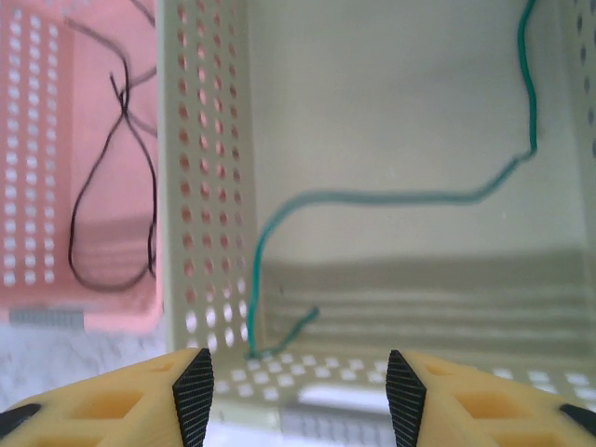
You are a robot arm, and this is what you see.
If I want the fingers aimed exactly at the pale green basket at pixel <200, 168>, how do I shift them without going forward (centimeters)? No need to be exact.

6 centimetres to the left, 1 centimetre up

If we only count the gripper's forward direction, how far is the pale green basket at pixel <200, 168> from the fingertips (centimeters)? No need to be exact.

15 centimetres

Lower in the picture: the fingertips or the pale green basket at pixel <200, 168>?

the fingertips

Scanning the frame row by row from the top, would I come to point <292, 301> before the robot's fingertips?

yes

